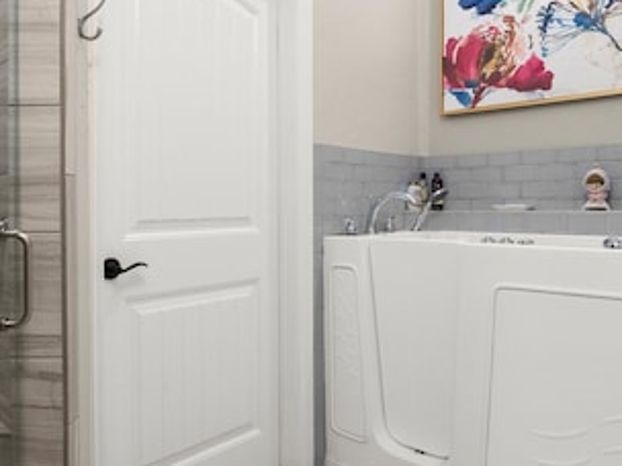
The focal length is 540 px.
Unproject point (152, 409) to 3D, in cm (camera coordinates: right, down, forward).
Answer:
(-50, 55, 169)

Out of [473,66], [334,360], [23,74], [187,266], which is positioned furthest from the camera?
[473,66]

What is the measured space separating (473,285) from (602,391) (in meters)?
0.43

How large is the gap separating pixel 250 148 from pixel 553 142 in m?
1.31

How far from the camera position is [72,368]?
122cm

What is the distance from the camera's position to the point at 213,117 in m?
1.83

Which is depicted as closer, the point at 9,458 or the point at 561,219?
the point at 9,458

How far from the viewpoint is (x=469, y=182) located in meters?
2.61

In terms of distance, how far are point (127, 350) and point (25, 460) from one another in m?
0.45

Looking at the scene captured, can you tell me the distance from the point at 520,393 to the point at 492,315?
0.76 ft

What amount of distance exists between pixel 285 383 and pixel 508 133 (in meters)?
1.46

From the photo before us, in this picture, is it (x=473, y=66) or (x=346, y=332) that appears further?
(x=473, y=66)

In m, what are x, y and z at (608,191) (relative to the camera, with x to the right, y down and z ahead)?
(1.16, -0.17, 2.26)

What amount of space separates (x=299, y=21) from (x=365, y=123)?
56cm

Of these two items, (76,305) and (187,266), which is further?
(187,266)

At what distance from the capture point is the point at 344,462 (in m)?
2.13

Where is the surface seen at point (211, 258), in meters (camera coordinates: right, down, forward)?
(-0.35, 0.09, 1.85)

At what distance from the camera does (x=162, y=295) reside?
1715 millimetres

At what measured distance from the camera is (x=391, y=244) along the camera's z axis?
197 cm

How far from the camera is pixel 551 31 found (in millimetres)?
2337

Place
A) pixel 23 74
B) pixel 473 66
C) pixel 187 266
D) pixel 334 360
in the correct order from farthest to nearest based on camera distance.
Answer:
1. pixel 473 66
2. pixel 334 360
3. pixel 187 266
4. pixel 23 74

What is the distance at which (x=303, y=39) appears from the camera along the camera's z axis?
201 centimetres

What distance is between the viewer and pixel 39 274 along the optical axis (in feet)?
3.85
